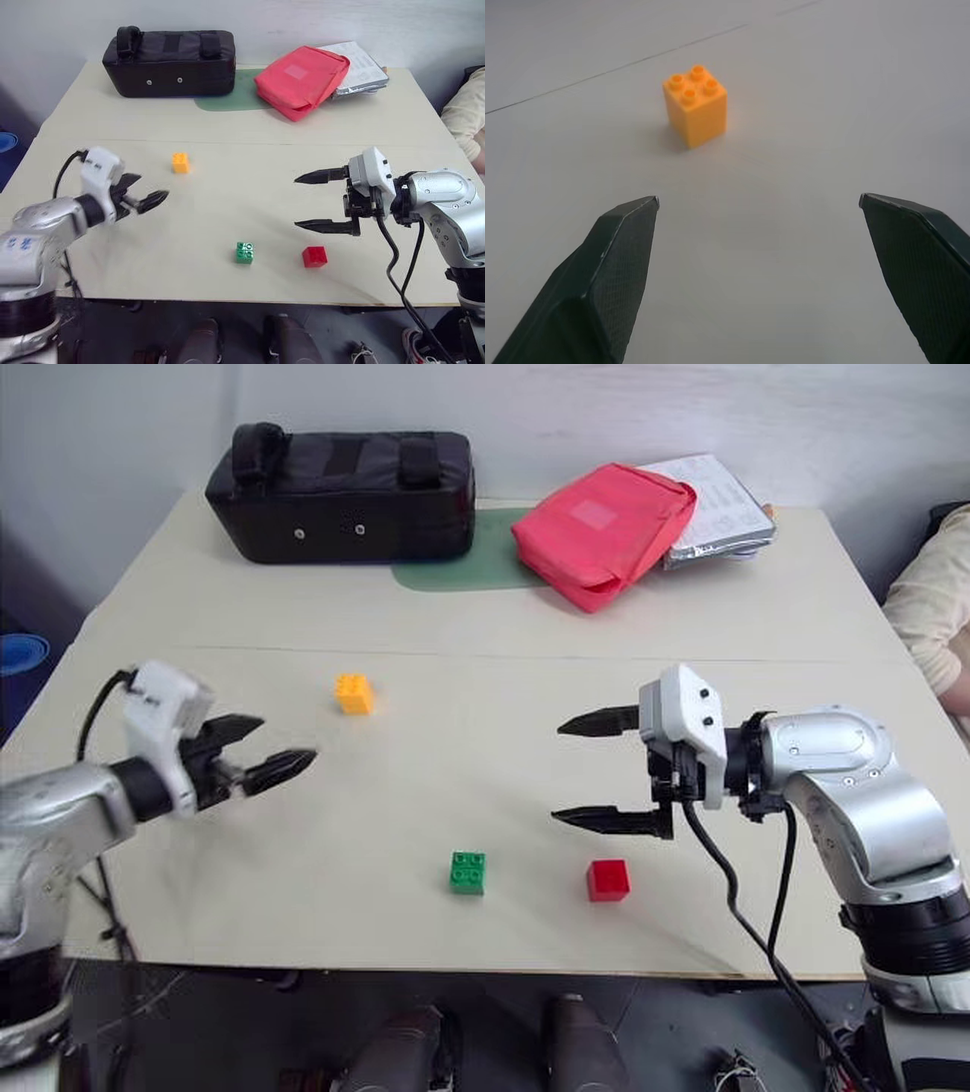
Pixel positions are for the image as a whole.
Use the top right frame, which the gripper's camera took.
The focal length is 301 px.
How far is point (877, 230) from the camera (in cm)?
9.0
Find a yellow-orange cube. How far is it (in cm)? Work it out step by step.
Position in the image: (695, 105)
Endpoints: (684, 73), (710, 138)
Apparent size = √((710 − 684)² + (138 − 73)²) = 70 px
Actual size ≈ 4.6 cm
Distance from the camera = focal length × actual size ÷ apparent size = 301 × 4.6 ÷ 70 = 19.8 cm
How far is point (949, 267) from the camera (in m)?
0.061
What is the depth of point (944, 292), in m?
0.062
